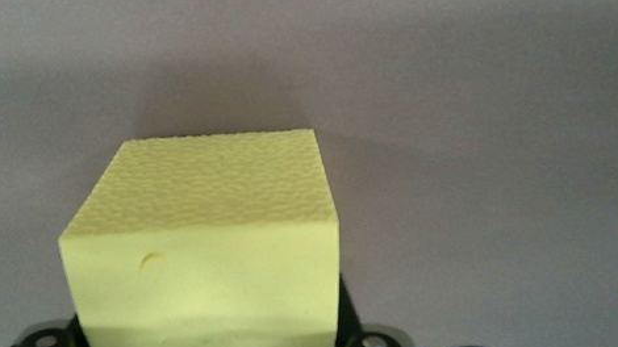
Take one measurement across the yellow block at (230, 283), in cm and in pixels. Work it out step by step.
True size ≈ 5.8 cm
Endpoints: (73, 292), (336, 277)
Size in the image = √((336 - 73)² + (292 - 277)²) = 263 px
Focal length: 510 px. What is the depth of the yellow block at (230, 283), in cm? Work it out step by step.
Distance from the camera = focal length · true size / size in the image = 510 · 5.8 / 263 = 11.2 cm
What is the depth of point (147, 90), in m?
0.161
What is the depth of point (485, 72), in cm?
15.5
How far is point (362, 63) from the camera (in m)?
0.156
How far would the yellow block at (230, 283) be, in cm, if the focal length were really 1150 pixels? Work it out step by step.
Distance from the camera = focal length · true size / size in the image = 1150 · 5.8 / 263 = 25.4 cm
